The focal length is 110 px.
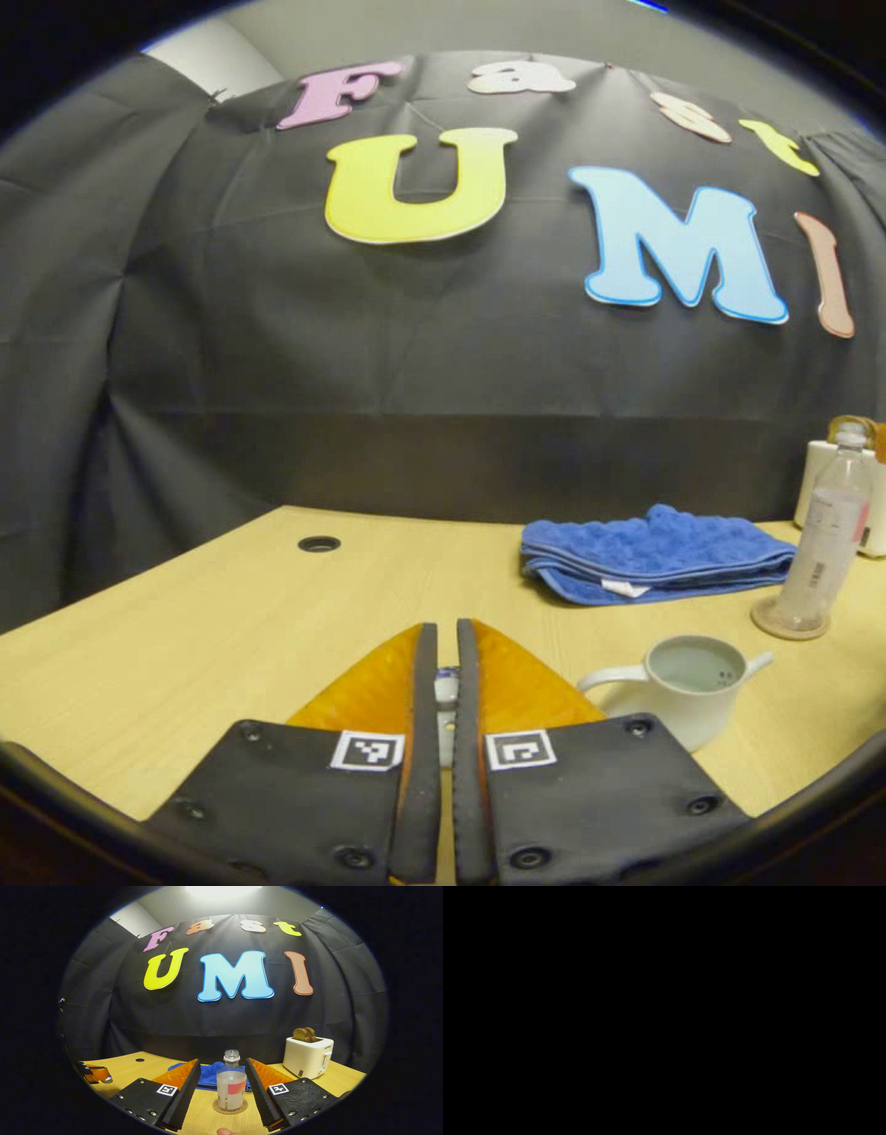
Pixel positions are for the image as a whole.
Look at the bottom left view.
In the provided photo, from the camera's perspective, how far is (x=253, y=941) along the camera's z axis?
528 millimetres

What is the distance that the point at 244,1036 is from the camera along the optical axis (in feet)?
1.591

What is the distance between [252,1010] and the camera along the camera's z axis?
0.487 m

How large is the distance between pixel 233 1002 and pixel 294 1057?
0.381m

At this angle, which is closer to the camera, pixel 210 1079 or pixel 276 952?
pixel 210 1079

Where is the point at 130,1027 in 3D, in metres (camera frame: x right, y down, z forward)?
(-0.697, 0.131, 0.631)

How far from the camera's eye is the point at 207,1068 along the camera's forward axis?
0.385 m

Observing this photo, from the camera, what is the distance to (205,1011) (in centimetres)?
52.8

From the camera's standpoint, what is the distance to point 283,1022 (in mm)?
454

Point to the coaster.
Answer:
(230,1112)

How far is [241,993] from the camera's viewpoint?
501mm

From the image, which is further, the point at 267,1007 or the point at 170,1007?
the point at 170,1007

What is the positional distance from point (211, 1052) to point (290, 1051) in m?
0.365

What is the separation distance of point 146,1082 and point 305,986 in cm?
67.9

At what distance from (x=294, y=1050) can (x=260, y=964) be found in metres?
0.483

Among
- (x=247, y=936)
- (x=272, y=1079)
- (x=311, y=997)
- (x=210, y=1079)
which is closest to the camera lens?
(x=272, y=1079)

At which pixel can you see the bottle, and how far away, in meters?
[231,1084], 0.153 meters

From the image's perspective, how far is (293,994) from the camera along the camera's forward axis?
45.6 cm

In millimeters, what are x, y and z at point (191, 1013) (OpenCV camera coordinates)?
(-150, 5, 542)
